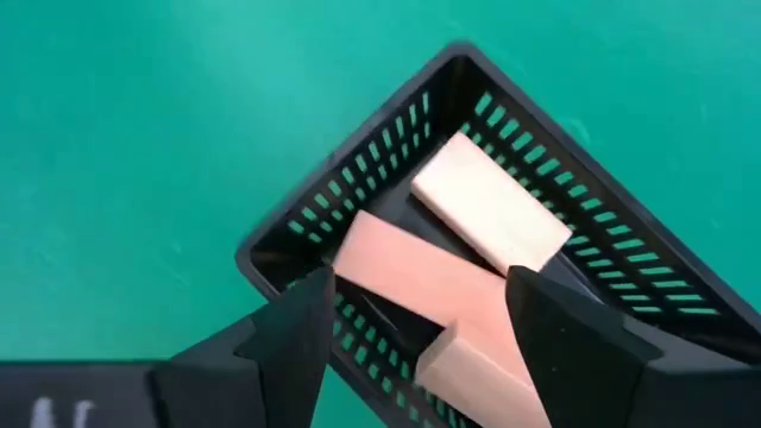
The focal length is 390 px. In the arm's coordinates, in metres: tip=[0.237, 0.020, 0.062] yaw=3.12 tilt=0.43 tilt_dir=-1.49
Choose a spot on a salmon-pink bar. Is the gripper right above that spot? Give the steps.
Salmon-pink bar: pixel (410, 276)
Where the gripper would land: (412, 270)
Offset right in the image ≈ 0.000 m
Offset up in the image ≈ -0.002 m
Image right, in the arm's axes = (cos(yaw), sin(yaw)) = (cos(3.12), sin(3.12)) = (-1.000, 0.022)
Image up, in the arm's axes = (-sin(yaw), cos(yaw)) = (-0.022, -1.000)
Move = offset right × image right + offset up × image up = 0.000 × (-1.000, 0.022) + (-0.002) × (-0.022, -1.000) = (0.000, 0.002) m
Target = tip + move = (0.237, 0.020) + (0.000, 0.002) = (0.237, 0.022) m
Length of the move = √(0.000² + 0.002²) = 0.002 m
Lined up (within 0.02 m)? 0.002 < 0.02, so yes
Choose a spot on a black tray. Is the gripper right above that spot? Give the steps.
Black tray: pixel (618, 274)
Where the gripper would land: (412, 270)
Offset right in the image ≈ 0.085 m
Offset up in the image ≈ -0.001 m
Image right, in the arm's axes = (cos(yaw), sin(yaw)) = (cos(3.12), sin(3.12)) = (-1.000, 0.022)
Image up, in the arm's axes = (-sin(yaw), cos(yaw)) = (-0.022, -1.000)
Move = offset right × image right + offset up × image up = 0.085 × (-1.000, 0.022) + (-0.001) × (-0.022, -1.000) = (-0.085, 0.003) m
Target = tip + move = (0.237, 0.020) + (-0.085, 0.003) = (0.152, 0.023) m
Length of the move = √((-0.085)² + 0.003²) = 0.085 m
Lined up (within 0.02 m)? 0.085 ≥ 0.02, so no
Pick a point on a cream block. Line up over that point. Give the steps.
Cream block: pixel (488, 214)
Where the gripper would land: (412, 270)
Offset right in the image ≈ 0.031 m
Offset up in the image ≈ 0.023 m
Image right, in the arm's axes = (cos(yaw), sin(yaw)) = (cos(3.12), sin(3.12)) = (-1.000, 0.022)
Image up, in the arm's axes = (-sin(yaw), cos(yaw)) = (-0.022, -1.000)
Move = offset right × image right + offset up × image up = 0.031 × (-1.000, 0.022) + 0.023 × (-0.022, -1.000) = (-0.032, -0.022) m
Target = tip + move = (0.237, 0.020) + (-0.032, -0.022) = (0.205, -0.002) m
Length of the move = √((-0.032)² + (-0.022)²) = 0.039 m
Lined up before moving (within 0.02 m)? 0.039 ≥ 0.02, so no
